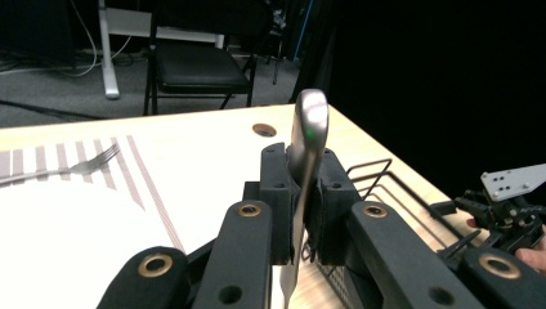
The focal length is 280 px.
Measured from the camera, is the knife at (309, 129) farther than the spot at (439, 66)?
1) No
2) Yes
1)
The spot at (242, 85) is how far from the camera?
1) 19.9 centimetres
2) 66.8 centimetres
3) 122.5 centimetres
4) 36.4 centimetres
3)
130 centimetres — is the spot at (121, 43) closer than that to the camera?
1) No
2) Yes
1)
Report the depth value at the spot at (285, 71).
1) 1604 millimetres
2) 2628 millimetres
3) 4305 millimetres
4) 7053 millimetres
2)
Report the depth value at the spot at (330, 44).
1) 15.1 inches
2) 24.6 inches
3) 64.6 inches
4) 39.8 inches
3)
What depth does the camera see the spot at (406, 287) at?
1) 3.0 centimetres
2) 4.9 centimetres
2)
